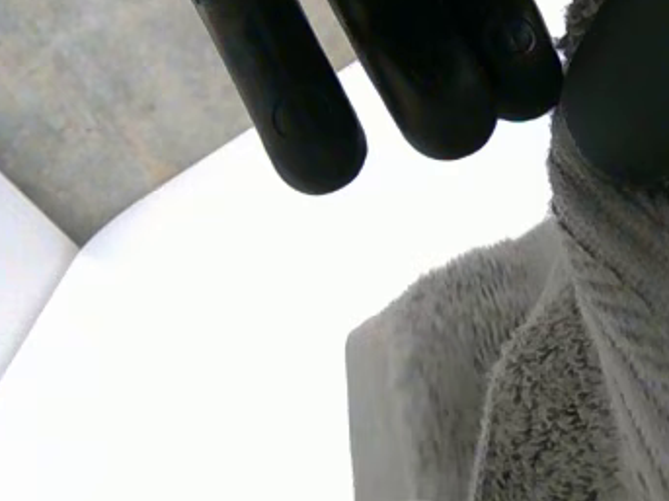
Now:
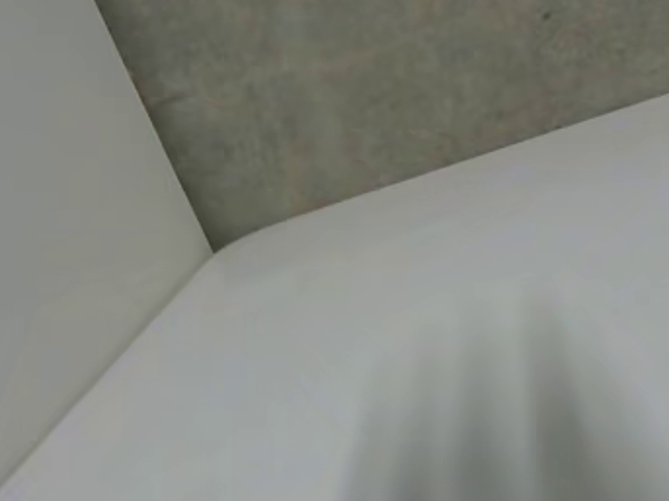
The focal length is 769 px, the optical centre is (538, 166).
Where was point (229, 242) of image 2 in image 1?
[94, 232]
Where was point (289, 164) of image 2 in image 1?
[134, 131]
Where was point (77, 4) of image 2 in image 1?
out of view
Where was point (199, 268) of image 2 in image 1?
[67, 269]
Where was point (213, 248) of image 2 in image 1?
[77, 243]
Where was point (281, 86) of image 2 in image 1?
[95, 46]
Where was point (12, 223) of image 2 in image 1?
out of view
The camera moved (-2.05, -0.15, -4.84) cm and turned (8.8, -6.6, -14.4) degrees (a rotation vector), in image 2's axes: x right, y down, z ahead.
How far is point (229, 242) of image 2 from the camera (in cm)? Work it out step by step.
Same point in image 1: (94, 232)
Lens distortion: small
Without the rotation = (94, 232) rotated by (-8.8, 6.6, 14.4) degrees = (183, 247)
Parallax in x = 183 - 229 = -46 px
Pixels from centre = 183 - 538 = -355 px
Depth = (focal length * move right - pixels from centre * move ahead) / parallax = (769 * (-2.05) - (-355) * (-4.84)) / (-46) = (-1576.45 - 1718.2) / (-46) = -3294.65 / (-46) = 71.6 cm
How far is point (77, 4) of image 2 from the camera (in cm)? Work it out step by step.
Same point in image 1: out of view, so can't triangulate
Estimated depth ~ 60.8 cm
